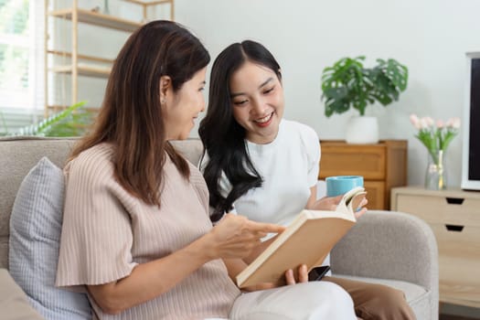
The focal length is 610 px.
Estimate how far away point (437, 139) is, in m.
2.996
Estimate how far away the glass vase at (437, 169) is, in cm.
296.9
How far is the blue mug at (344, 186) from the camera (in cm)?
152.2
